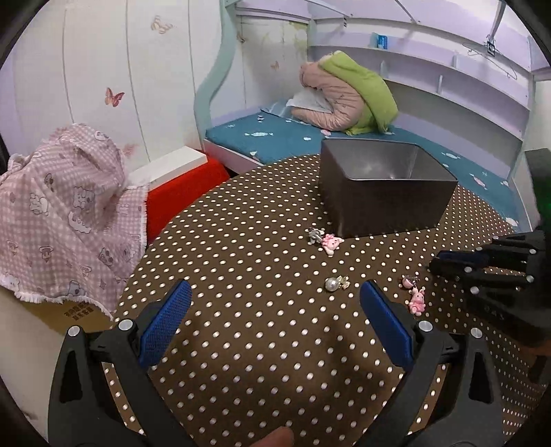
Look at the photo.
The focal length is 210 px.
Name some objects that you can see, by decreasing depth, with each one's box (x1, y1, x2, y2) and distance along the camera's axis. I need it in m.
1. blue bed sheet: [206, 112, 518, 227], 1.136 m
2. green blanket: [319, 51, 398, 135], 1.070 m
3. pink quilt: [291, 62, 365, 131], 1.069 m
4. white flat box: [128, 146, 207, 189], 1.017 m
5. red cloth: [147, 158, 230, 243], 1.000 m
6. pink animal earring: [321, 234, 344, 257], 0.192 m
7. dark metal box: [319, 139, 458, 238], 0.162 m
8. pink animal earring: [408, 287, 425, 317], 0.137 m

